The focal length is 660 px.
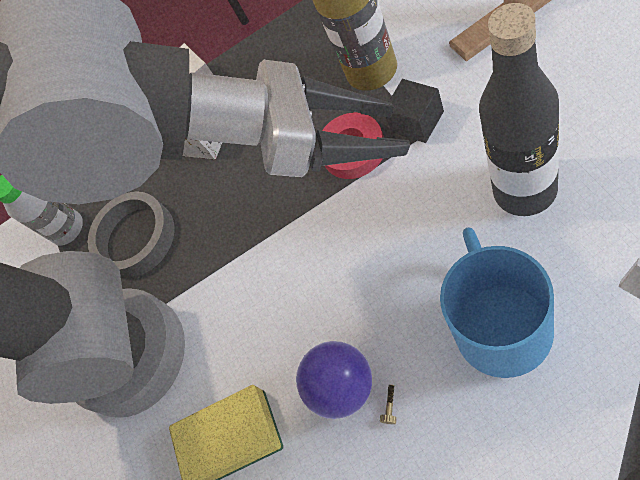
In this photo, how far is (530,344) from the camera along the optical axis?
49.2 cm

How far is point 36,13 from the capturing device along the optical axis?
1.289 feet

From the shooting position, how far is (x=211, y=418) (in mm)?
602

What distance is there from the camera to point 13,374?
2.387 ft

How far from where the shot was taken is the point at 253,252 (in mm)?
696

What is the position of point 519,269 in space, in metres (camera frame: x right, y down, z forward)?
(0.165, 0.024, 0.542)

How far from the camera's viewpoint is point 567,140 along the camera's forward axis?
63.8 cm

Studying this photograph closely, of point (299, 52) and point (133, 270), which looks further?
point (299, 52)

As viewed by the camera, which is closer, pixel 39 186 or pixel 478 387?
pixel 39 186

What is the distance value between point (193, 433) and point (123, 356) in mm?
99

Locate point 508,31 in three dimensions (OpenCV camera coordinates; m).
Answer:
(0.123, -0.136, 0.429)

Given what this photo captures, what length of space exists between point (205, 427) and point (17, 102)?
348mm

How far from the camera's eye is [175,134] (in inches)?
16.34

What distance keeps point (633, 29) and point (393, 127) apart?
0.260m

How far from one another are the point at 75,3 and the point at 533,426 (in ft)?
1.520

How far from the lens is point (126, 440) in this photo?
0.651 m

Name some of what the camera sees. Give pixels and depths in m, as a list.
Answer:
- bottle (41, 214): 0.727 m
- sponge (226, 436): 0.590 m

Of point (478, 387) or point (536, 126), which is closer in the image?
point (536, 126)
